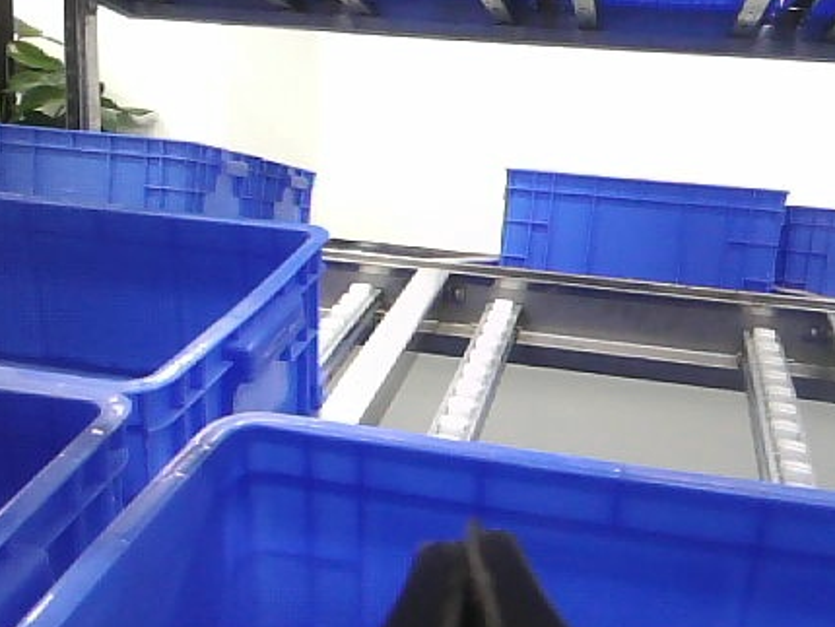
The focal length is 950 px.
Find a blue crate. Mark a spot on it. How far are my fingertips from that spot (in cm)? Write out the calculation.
Where the fingertips would meet: at (473, 611), depth ≈ 11.7 cm
Blue crate: at (676, 233), depth ≈ 148.2 cm
Forward = object depth - fingertip depth = 148.2 - 11.7 = 136.5 cm
Right of the fingertips ≈ 35.0 cm
Down from the fingertips ≈ -21.0 cm
Total distance = √(forward² + right² + down²) = √(136.5² + 35.0² + (-21.0)²) = 142.5 cm
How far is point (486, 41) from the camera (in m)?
2.097
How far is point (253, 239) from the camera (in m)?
0.827
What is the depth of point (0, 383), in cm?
53.7
